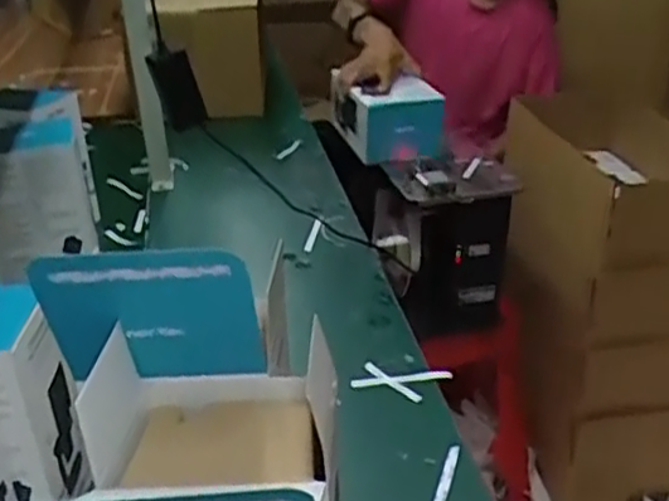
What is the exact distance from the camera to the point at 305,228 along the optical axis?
1274 millimetres

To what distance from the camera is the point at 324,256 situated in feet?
3.970

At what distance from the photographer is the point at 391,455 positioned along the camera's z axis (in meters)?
0.844

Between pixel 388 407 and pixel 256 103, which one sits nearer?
pixel 388 407

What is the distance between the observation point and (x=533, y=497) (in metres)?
1.696

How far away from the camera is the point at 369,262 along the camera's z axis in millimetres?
1198

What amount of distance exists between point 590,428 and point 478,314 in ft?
1.139

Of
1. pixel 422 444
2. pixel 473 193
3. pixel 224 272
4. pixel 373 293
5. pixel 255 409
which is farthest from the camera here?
pixel 473 193

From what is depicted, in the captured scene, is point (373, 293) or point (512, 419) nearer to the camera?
point (373, 293)

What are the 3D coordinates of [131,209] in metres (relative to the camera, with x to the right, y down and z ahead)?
(-0.358, -0.072, 1.450)

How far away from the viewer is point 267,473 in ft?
1.910

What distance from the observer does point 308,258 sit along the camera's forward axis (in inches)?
48.85

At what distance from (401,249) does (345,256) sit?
33.3 centimetres

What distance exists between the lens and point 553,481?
167.8cm

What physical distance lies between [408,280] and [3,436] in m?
0.889

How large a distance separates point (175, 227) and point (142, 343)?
3.316 feet

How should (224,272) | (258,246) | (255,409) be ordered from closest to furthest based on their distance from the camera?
(224,272), (255,409), (258,246)

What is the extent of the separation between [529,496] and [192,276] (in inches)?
53.16

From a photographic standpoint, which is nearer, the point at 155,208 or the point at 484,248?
the point at 484,248

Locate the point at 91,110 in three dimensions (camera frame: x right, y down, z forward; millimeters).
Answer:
(-577, -333, 1945)

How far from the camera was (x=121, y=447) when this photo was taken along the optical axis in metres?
0.550

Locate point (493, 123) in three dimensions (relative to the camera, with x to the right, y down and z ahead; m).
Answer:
(0.331, -0.264, 1.727)

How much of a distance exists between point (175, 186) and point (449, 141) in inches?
20.04
